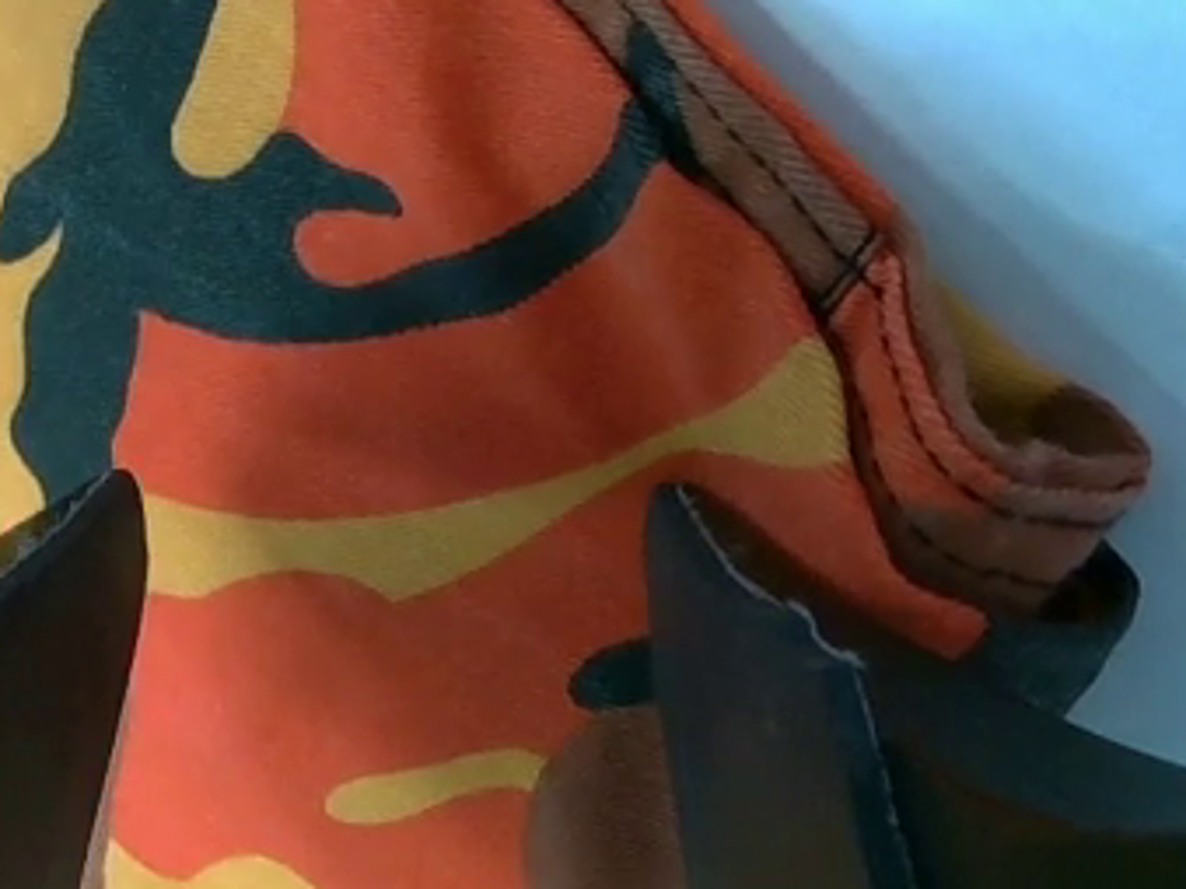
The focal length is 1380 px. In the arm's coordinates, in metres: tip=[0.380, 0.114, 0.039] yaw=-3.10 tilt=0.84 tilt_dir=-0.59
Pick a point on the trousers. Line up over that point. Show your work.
Trousers: pixel (351, 257)
Where the gripper would land: (394, 516)
Error right in the image ≈ -0.004 m
Error up in the image ≈ 0.029 m
Image right, in the arm's axes = (cos(yaw), sin(yaw)) = (cos(-3.10), sin(-3.10)) = (-0.999, -0.042)
Image up, in the arm's axes = (-sin(yaw), cos(yaw)) = (0.042, -0.999)
Move = error right × image right + error up × image up = -0.004 × (-0.999, -0.042) + 0.029 × (0.042, -0.999) = (0.005, -0.029) m
New position = tip + move = (0.380, 0.114) + (0.005, -0.029) = (0.385, 0.085) m
Distance to move = √(0.005² + (-0.029)²) = 0.029 m
Lined up to begin with (within 0.02 m)? 0.029 ≥ 0.02, so no
